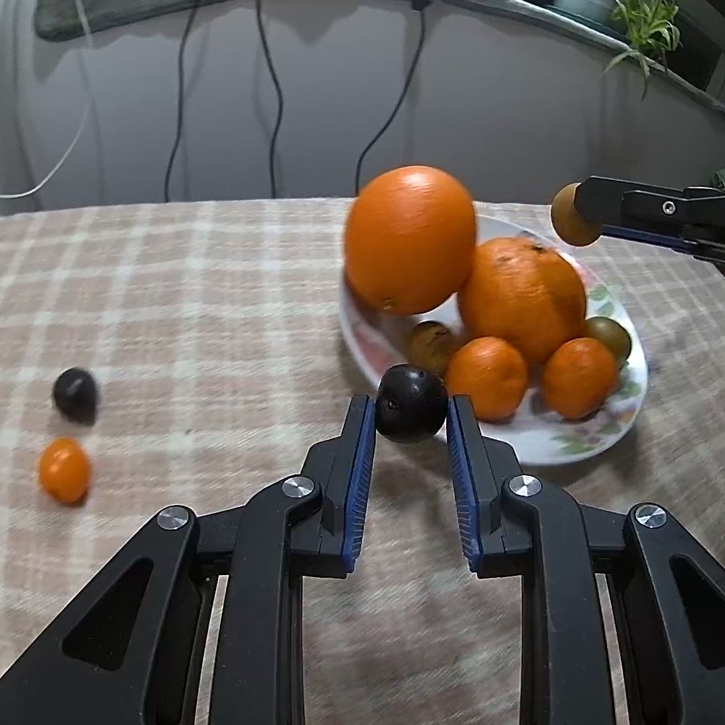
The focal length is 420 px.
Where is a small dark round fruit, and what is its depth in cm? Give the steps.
Location: (413, 399)
Edges: (411, 365), (411, 442)
Span in the image = 442 − 365 = 77 px
True span ≈ 2.3 cm
Depth = focal length × true span ÷ span in the image = 420 × 2.3 ÷ 77 = 12.5 cm
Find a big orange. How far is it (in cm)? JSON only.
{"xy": [410, 228], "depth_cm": 17.5}
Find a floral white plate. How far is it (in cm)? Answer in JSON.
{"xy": [376, 337], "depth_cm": 19.4}
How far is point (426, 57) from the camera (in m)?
0.42
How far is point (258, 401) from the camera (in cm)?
18.1
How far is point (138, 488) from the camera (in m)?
0.13
